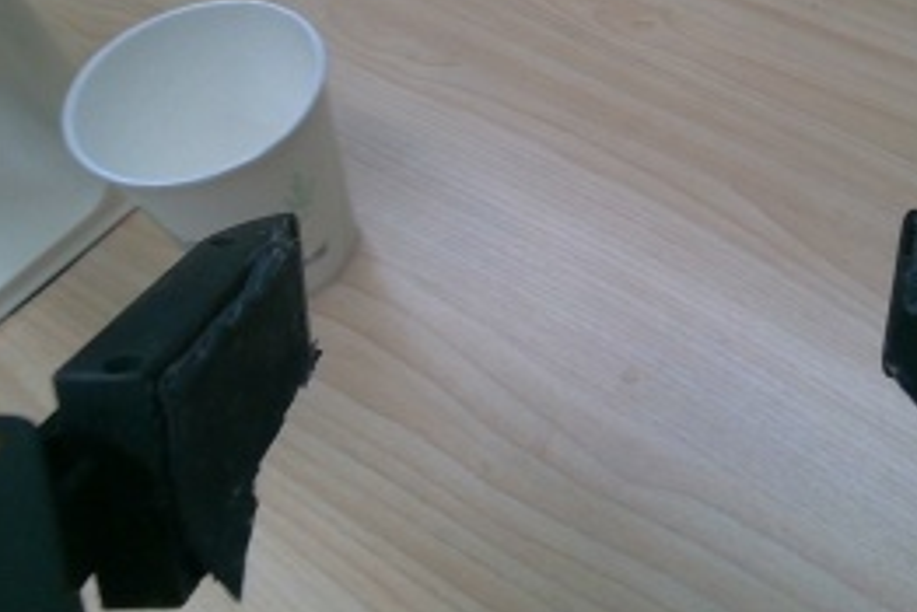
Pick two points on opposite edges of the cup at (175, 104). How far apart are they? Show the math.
Physical size: about 7.5 cm
Edges: (83, 71), (336, 162)
Size in pixels = sqrt((336 - 83)^2 + (162 - 71)^2) = 269 px
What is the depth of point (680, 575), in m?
0.205
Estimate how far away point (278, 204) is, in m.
0.216
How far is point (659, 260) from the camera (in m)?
0.265
